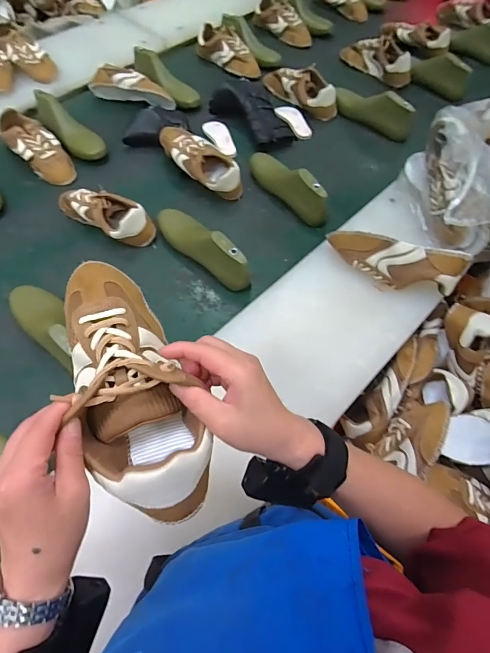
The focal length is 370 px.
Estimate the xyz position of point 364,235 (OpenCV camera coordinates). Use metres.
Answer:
(0.216, -0.164, 0.680)

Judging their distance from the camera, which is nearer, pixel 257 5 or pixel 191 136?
pixel 191 136

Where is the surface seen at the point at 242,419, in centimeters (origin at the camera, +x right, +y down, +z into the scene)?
(-0.2, 7.2, 29.0)

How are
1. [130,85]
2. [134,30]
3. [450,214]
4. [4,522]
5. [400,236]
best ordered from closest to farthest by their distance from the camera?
1. [4,522]
2. [450,214]
3. [400,236]
4. [130,85]
5. [134,30]

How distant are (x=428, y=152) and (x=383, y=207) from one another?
137mm

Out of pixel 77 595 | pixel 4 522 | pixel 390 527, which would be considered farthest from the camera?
pixel 390 527

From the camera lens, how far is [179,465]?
10.43 inches

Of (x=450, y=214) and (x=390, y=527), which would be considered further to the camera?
(x=450, y=214)

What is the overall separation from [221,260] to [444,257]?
0.393m

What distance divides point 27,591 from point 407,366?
638 mm

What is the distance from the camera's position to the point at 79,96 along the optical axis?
1078 mm

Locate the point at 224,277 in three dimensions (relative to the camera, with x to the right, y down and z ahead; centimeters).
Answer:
(-4.0, -9.3, 71.7)

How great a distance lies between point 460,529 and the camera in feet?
1.022

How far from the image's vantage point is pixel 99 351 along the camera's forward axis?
1.021ft

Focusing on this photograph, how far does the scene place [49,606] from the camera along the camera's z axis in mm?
244

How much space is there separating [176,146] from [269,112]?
30.5cm

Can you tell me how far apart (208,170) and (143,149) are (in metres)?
0.229

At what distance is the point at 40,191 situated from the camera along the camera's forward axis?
2.894 ft

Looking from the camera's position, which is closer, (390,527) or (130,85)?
(390,527)

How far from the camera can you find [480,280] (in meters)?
0.799

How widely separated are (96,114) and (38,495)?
1103 mm

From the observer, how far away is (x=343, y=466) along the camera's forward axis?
307 mm

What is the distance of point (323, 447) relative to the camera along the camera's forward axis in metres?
0.307
